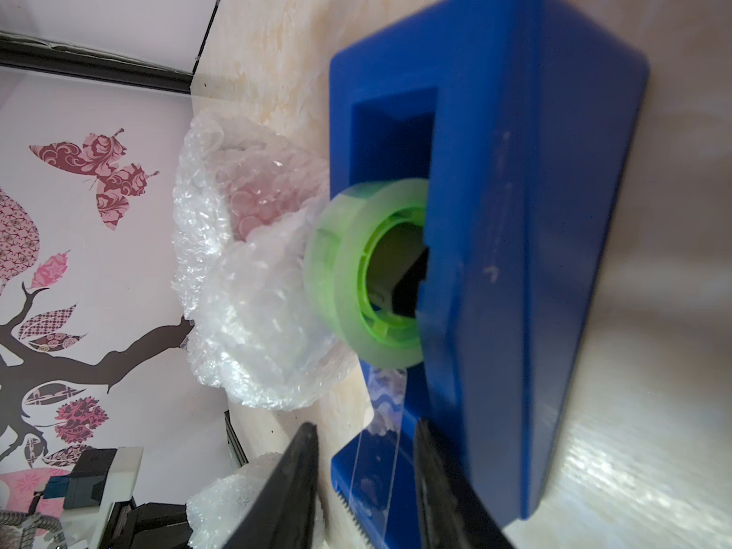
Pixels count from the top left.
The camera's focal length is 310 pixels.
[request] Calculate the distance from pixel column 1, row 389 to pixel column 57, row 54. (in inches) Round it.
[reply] 22 inches
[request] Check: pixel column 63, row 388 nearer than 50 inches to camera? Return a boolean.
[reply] true
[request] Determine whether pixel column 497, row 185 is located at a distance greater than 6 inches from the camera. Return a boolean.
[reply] false
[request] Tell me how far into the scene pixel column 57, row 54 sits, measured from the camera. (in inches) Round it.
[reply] 21 inches
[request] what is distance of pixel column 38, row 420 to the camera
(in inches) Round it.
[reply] 23 inches
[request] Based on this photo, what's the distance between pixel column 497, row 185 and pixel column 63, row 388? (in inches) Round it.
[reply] 34 inches
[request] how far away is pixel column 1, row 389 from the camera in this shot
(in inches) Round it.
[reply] 22 inches
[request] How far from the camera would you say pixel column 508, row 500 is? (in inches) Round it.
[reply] 4 inches
